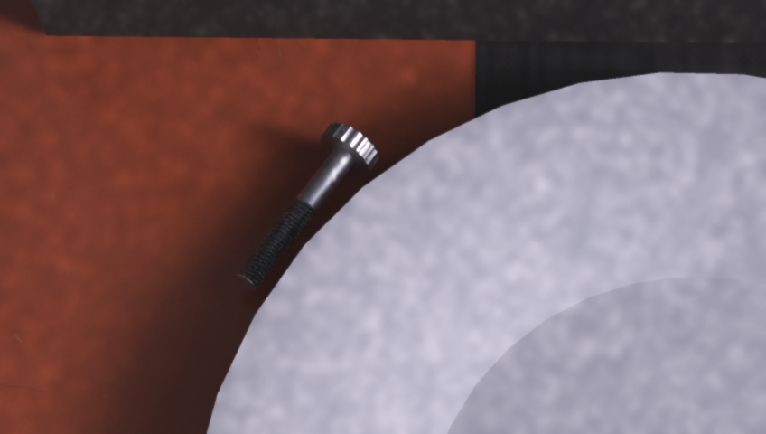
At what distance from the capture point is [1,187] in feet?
1.06

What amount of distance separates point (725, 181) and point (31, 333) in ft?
0.54

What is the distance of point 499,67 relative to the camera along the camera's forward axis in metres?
0.34

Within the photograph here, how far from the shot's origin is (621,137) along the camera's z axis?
1.019ft

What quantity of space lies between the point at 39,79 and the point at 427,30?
0.324ft

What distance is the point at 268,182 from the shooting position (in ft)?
1.06

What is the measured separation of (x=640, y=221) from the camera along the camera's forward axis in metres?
0.31

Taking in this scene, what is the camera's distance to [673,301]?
0.993 feet

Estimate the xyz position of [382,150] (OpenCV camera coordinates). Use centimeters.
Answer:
(0.0, -1.6, 32.6)

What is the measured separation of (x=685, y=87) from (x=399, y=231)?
7.7 centimetres

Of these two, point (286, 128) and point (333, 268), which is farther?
point (286, 128)

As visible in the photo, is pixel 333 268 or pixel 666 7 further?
pixel 666 7

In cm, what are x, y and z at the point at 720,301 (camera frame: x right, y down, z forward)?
(7.7, 1.9, 30.2)

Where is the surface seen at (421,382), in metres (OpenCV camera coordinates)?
(0.008, 0.036, 0.291)

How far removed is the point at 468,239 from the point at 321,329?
40 mm

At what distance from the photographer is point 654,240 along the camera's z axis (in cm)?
30.6

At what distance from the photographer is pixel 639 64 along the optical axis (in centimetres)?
33.5

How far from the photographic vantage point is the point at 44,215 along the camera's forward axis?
0.32 m

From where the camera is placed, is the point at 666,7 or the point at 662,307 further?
the point at 666,7

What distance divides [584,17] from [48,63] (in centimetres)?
13.5

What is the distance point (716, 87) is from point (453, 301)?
0.08 meters
